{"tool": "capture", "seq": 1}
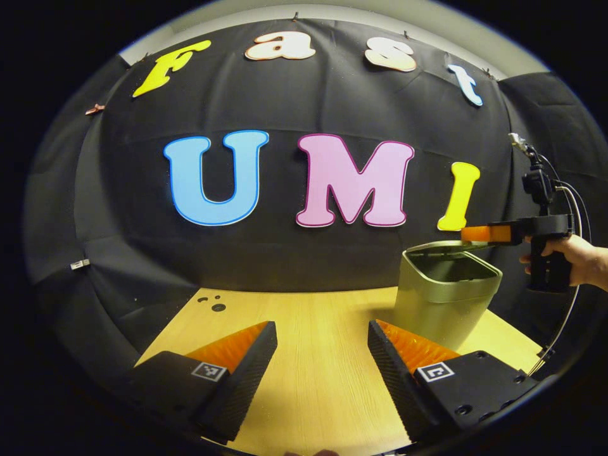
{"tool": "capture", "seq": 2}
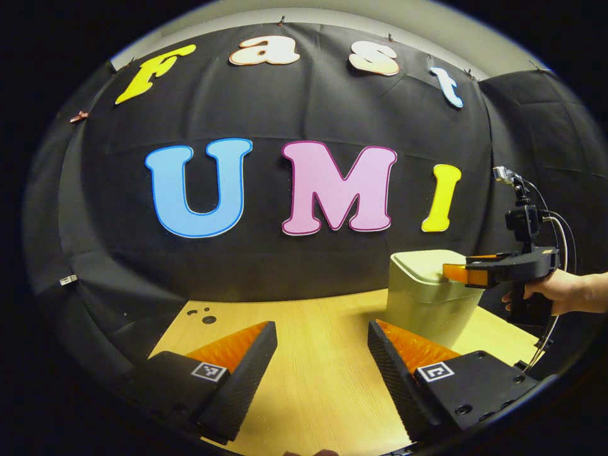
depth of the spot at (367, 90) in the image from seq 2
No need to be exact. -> 19in
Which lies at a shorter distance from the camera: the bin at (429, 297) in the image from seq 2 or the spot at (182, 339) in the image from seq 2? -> the bin at (429, 297) in the image from seq 2
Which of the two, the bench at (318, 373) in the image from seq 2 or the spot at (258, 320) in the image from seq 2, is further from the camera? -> the spot at (258, 320) in the image from seq 2
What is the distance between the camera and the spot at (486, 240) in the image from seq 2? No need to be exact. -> 27in
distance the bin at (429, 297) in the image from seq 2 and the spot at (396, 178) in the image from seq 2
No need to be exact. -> 16in
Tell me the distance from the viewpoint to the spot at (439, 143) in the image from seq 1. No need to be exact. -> 19in
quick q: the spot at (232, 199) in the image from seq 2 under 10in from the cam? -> no
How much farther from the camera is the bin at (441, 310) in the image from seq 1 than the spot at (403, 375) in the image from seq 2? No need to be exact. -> 9in
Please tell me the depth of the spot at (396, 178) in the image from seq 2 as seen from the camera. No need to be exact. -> 22in
